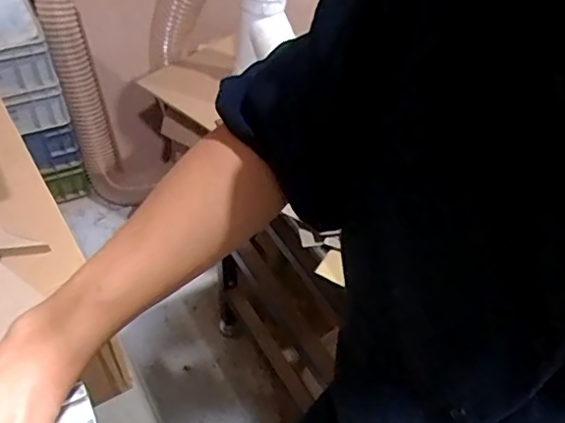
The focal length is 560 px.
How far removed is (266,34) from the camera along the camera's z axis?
143.2 cm

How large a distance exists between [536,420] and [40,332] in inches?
10.20

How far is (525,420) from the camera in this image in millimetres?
254

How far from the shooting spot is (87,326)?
311 mm

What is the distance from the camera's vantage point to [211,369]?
4.790 ft

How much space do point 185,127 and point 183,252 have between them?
1237mm

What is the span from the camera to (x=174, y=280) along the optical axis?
35.2cm

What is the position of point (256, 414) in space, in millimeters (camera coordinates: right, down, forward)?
(-68, 530, 1396)

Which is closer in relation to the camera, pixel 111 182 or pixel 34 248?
pixel 34 248

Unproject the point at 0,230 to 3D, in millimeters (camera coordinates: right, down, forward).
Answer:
(-329, 23, 641)

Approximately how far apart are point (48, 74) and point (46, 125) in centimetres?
15.4

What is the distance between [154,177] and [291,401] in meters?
0.91

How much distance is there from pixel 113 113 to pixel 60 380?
1.62 meters

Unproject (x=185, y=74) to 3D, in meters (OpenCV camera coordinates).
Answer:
(-0.271, -0.372, 1.584)

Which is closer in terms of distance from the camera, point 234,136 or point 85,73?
point 234,136

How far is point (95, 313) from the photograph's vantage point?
0.32 meters

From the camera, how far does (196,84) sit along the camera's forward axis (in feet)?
5.13

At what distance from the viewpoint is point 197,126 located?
1.55m

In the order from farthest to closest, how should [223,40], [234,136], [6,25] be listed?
[223,40]
[6,25]
[234,136]

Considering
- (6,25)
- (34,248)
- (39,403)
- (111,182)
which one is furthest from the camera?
(111,182)

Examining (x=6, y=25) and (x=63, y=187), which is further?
(x=63, y=187)

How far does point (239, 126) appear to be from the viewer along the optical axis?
390mm
